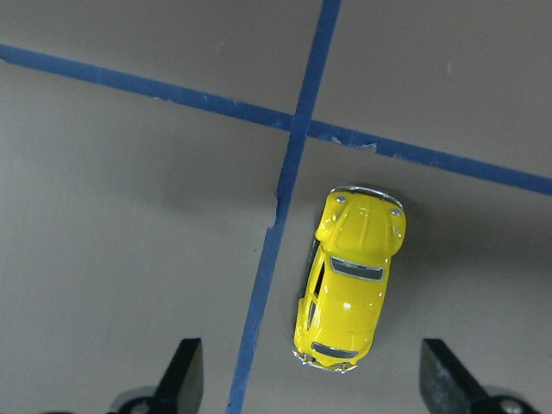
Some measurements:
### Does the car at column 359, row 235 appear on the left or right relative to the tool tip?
Going by the photo, right.

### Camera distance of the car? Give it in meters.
0.213m.

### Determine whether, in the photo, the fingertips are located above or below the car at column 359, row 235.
The fingertips appear below the car at column 359, row 235 in the photo.

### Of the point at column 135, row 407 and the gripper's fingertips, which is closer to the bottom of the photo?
The point at column 135, row 407 is closer to the bottom edge than the gripper's fingertips.

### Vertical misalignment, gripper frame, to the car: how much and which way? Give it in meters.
That's 0.038m up, gripper frame.

